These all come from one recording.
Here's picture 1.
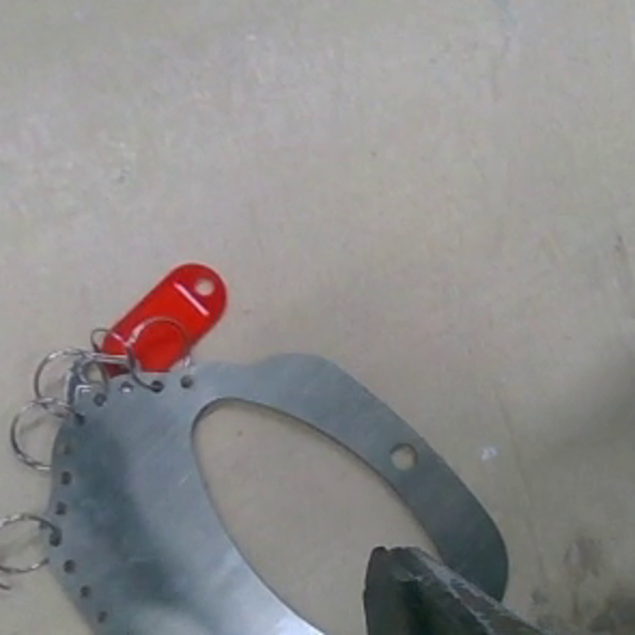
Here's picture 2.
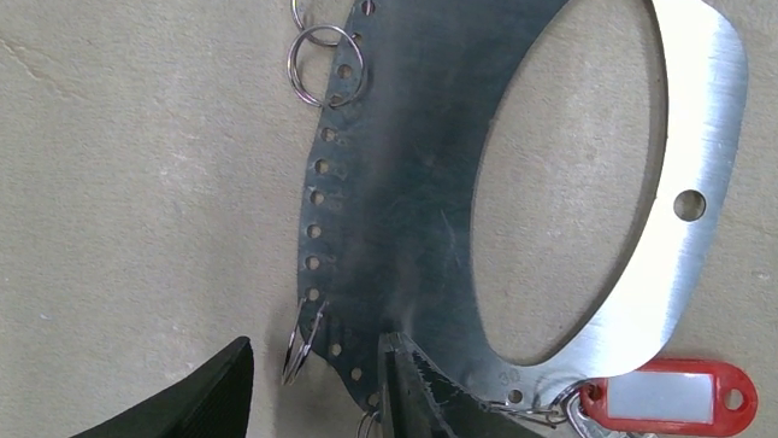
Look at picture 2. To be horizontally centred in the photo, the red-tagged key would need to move left.
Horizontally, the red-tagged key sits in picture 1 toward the left.
